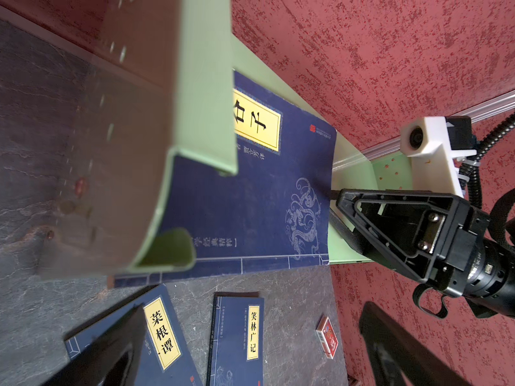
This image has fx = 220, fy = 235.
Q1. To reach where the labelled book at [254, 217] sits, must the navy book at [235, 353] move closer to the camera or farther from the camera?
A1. Closer.

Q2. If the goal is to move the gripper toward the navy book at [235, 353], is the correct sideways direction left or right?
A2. Left.

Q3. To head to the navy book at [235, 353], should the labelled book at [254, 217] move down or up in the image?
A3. Down.

